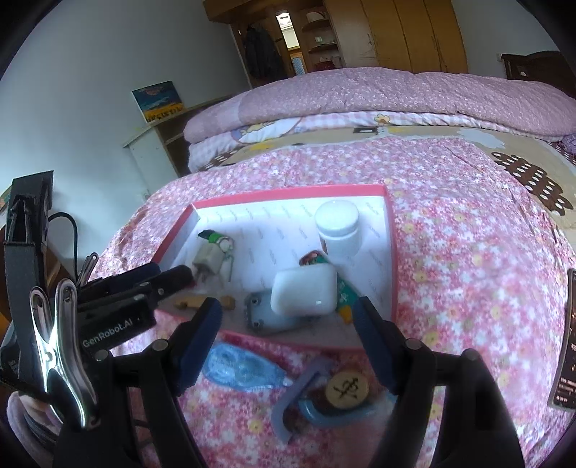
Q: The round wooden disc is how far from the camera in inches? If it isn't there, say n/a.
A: 5.0
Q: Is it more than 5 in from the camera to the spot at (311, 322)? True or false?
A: true
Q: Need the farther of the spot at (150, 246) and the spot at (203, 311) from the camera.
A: spot at (150, 246)
